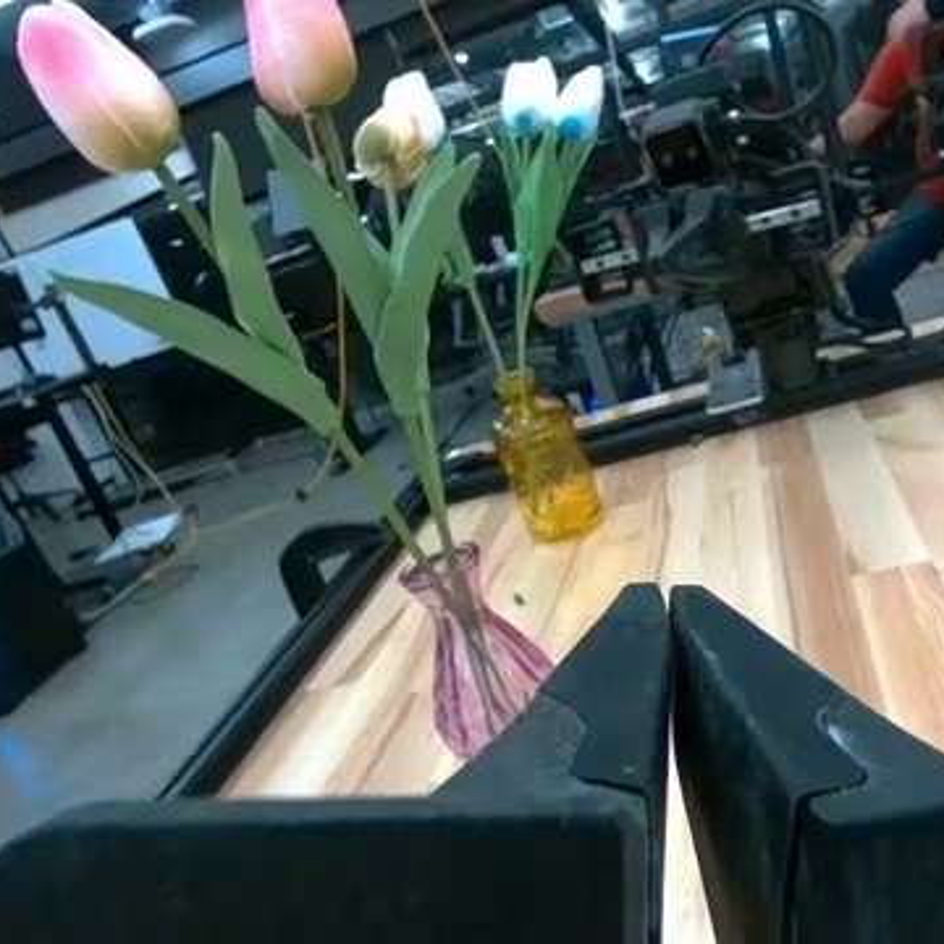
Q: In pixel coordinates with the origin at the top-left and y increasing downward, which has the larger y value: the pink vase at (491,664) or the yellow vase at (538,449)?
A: the pink vase
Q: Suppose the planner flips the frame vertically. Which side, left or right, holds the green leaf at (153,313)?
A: left
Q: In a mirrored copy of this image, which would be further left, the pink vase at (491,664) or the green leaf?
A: the pink vase
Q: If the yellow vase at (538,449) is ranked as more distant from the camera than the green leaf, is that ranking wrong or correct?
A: correct
